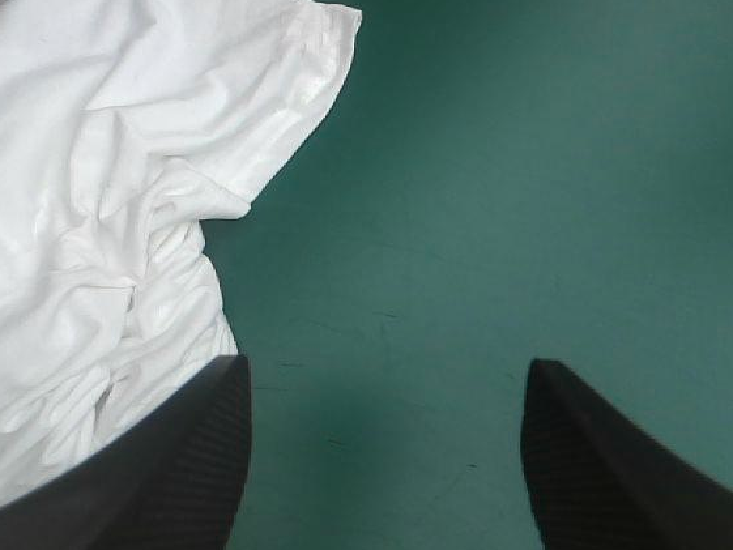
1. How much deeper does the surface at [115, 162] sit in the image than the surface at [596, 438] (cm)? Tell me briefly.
That's about 27.7cm.
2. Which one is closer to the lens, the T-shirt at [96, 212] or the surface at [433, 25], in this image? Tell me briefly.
The T-shirt at [96, 212] is in front.
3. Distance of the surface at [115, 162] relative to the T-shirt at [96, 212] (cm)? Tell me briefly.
Looks like 3.1cm.
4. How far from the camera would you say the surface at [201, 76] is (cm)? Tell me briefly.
That's 40.9cm.
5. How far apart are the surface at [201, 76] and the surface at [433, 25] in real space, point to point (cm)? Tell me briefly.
Best guess: 15.8cm.
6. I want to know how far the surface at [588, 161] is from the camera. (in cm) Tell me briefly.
Around 41.8cm.
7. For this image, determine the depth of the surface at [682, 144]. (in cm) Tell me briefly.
About 42.5cm.
